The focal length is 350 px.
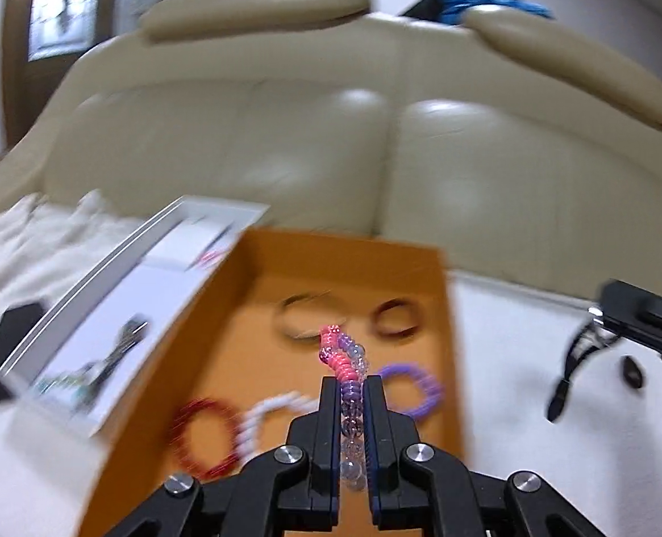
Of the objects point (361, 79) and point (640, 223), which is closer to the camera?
point (640, 223)

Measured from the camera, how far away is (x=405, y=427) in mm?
88

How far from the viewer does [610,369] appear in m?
0.288

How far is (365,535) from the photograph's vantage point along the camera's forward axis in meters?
0.165

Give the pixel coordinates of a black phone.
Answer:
[8,344]

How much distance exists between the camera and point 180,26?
0.566 meters

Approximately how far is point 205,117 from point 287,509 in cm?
56.4

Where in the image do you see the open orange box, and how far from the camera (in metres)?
[420,259], 0.329 metres

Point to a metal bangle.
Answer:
(307,316)

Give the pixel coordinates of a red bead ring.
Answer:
[204, 438]

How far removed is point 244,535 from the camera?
4.8 centimetres

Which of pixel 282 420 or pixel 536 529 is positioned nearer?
pixel 536 529

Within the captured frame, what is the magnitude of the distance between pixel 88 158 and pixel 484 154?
674mm

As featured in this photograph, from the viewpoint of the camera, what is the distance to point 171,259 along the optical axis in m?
0.390

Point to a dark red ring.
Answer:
(398, 317)

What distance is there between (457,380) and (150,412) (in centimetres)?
20.3

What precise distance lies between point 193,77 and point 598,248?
30.12 inches

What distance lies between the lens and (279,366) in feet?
0.896

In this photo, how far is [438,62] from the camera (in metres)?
0.526

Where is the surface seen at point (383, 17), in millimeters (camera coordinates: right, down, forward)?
(95, -495, 548)

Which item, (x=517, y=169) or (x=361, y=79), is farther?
(x=361, y=79)

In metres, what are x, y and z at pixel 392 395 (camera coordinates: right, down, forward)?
(0.047, 0.098, 0.254)

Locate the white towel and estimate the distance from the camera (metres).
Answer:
[517,361], 0.296 metres
